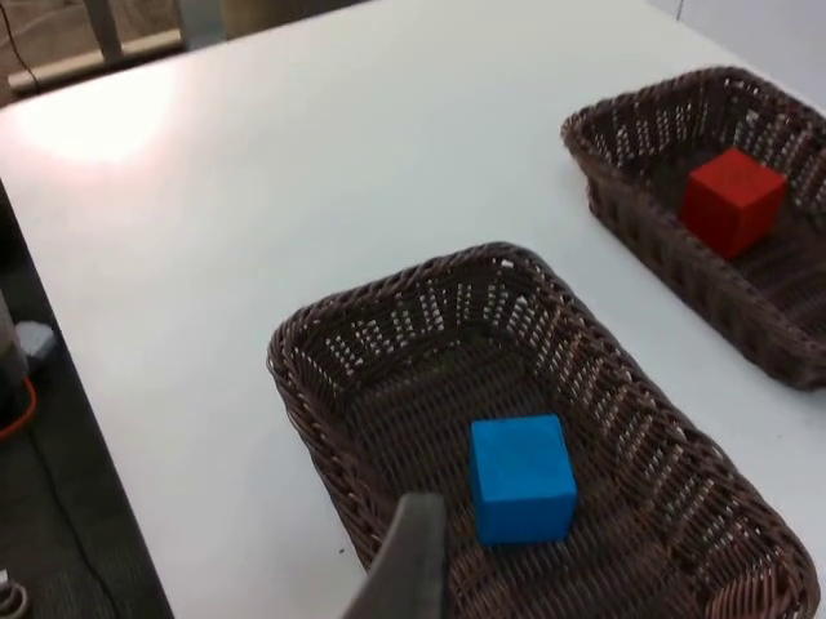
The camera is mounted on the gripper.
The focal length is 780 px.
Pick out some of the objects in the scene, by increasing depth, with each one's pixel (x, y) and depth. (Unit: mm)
1. blue cube: [524, 488]; 403 mm
2. brown wicker basket: [383, 382]; 515 mm
3. red cube: [732, 201]; 547 mm
4. brown wicker basket: [636, 152]; 646 mm

